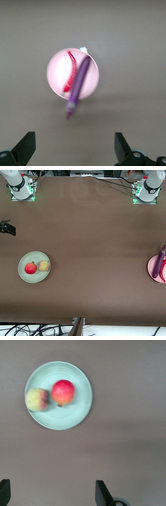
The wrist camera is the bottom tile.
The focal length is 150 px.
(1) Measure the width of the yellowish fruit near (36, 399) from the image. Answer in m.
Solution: ~0.077 m.
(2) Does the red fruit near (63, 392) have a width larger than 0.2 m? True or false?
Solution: False.
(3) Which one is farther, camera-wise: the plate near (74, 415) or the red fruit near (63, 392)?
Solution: The plate.
